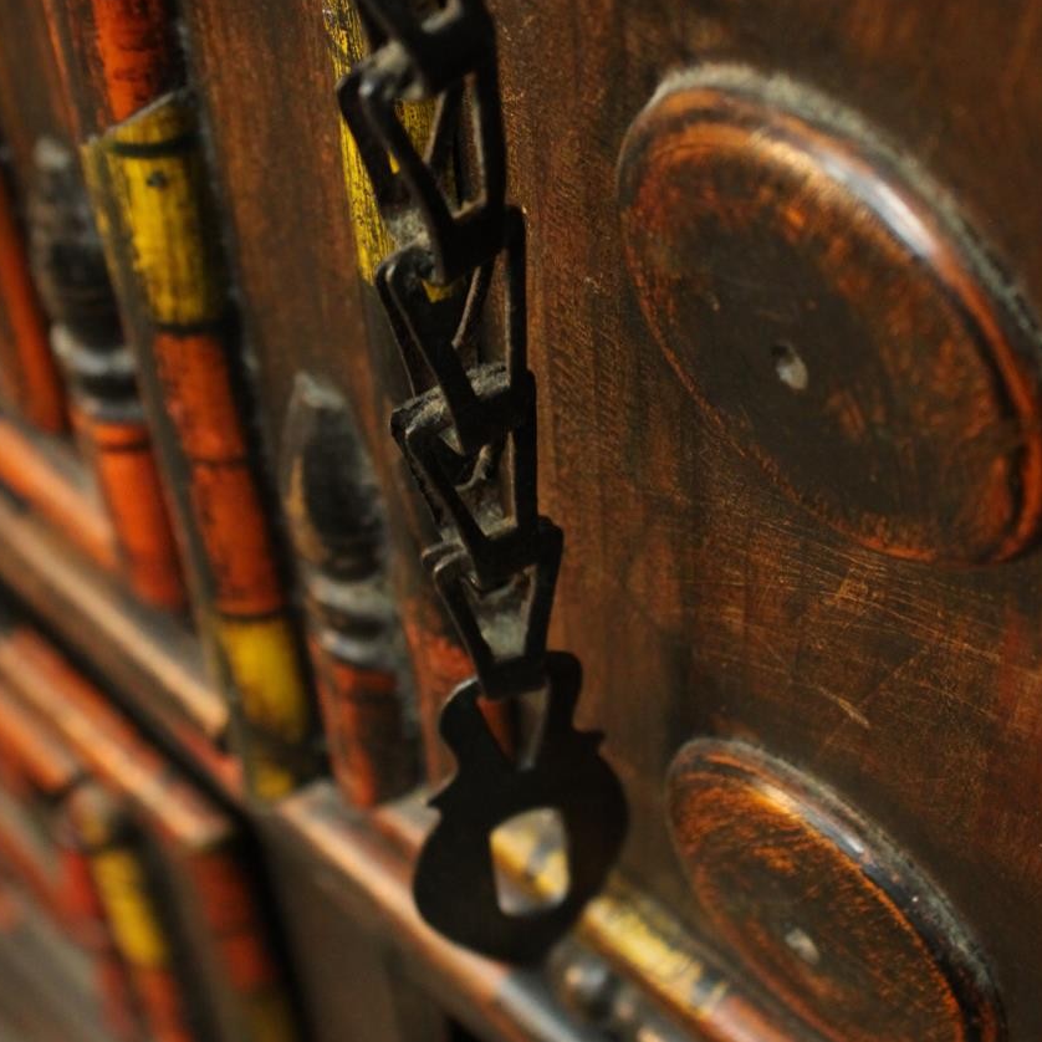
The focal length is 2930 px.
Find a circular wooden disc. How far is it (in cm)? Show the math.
Position in the image: (839, 318)
Endpoints: (657, 95), (1026, 546)
Apparent span = sqrt((1026 - 657)^2 + (546 - 95)^2) = 583 px
True span: about 6.4 cm
Depth = focal length * true span / apparent span = 2930 * 6.4 / 583 = 32.2 cm
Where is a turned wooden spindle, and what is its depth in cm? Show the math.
Position in the image: (100, 374)
Endpoints: (40, 143), (163, 606)
Apparent span = sqrt((163 - 40)^2 + (606 - 143)^2) = 479 px
True span: about 8.0 cm
Depth = focal length * true span / apparent span = 2930 * 8.0 / 479 = 48.9 cm
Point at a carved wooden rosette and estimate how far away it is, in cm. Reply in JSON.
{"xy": [828, 914], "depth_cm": 39.3}
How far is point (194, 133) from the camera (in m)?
0.410
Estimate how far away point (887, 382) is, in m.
0.320
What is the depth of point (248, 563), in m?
0.463
